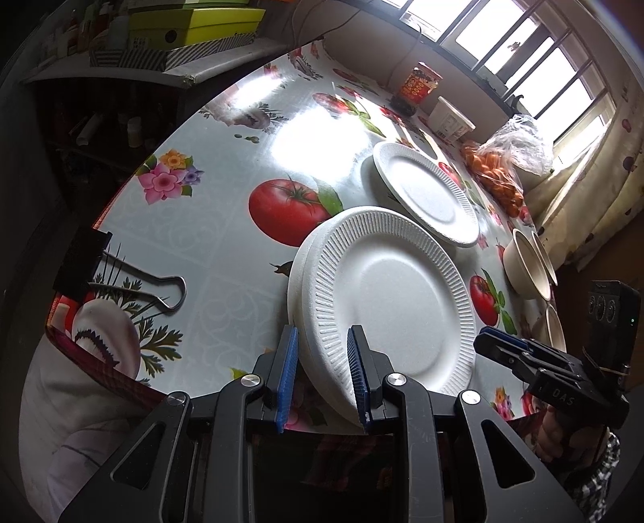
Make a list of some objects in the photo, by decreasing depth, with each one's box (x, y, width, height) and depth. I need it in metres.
1. white plastic tub: [428, 97, 47, 47]; 0.458 m
2. white bottle: [127, 117, 16, 31]; 0.398 m
3. red container: [391, 62, 51, 54]; 0.379 m
4. white paper plate: [373, 142, 106, 105]; 0.291 m
5. beige paper bowl: [503, 229, 48, 72]; 0.262 m
6. white paper plate: [295, 207, 180, 217]; 0.177 m

